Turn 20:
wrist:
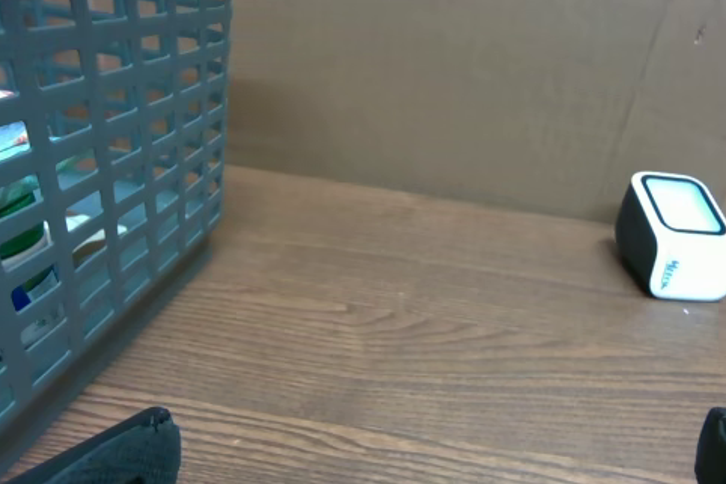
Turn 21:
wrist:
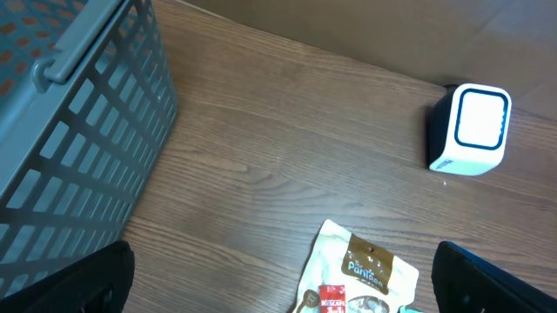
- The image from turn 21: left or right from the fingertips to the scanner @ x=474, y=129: right
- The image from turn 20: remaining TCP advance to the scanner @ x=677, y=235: 35.7 cm
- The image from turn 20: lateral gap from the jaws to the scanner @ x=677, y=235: right 23.4 cm
